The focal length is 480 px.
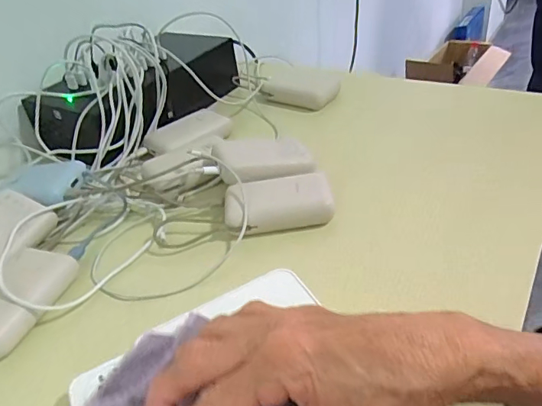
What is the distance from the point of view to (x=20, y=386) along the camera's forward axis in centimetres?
35.4

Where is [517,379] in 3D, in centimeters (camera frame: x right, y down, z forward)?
(11.4, 8.2, 22.0)

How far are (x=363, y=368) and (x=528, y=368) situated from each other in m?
0.079

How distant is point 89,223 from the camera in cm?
51.1

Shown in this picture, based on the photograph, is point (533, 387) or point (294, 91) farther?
point (294, 91)

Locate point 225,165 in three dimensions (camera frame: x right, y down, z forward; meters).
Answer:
(-0.046, -0.038, 0.484)

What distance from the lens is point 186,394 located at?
24.9cm

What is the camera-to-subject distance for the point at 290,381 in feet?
0.716

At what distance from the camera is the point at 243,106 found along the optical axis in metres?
0.703

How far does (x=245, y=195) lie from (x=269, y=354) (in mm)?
250

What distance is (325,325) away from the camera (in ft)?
0.783

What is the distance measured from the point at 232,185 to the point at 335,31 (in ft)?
4.091

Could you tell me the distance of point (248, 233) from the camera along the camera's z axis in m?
0.453

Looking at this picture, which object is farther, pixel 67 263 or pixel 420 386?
pixel 67 263

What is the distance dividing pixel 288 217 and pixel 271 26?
1.245m

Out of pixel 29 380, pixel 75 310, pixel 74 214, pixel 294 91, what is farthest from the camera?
pixel 294 91

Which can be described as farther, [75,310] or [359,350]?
[75,310]

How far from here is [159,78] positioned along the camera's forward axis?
1.992 ft

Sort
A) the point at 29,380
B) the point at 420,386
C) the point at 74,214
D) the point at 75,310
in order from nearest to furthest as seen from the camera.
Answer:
the point at 420,386 → the point at 29,380 → the point at 75,310 → the point at 74,214

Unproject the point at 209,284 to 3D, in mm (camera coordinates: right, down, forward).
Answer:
(-54, 71, 422)

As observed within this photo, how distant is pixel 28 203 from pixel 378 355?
0.402 m

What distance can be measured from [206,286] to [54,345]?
0.127 metres

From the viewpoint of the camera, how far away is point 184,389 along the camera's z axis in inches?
9.79
